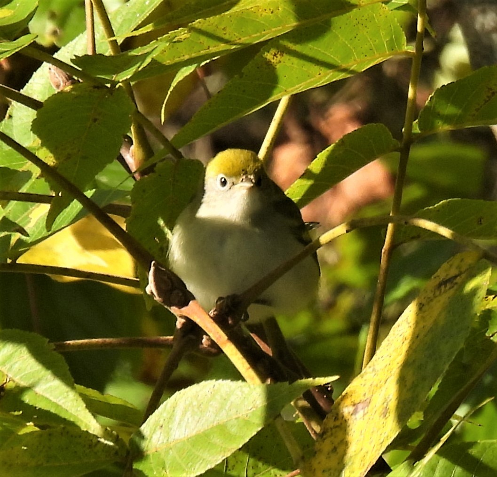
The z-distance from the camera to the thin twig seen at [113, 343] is 14.1 in.
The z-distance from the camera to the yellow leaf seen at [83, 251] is 18.2 in.
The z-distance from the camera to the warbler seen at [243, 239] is 17.7 in.
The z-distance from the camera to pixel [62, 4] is 19.3 in.
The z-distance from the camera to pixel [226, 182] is 19.0 in.
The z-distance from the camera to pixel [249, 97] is 12.9 in.
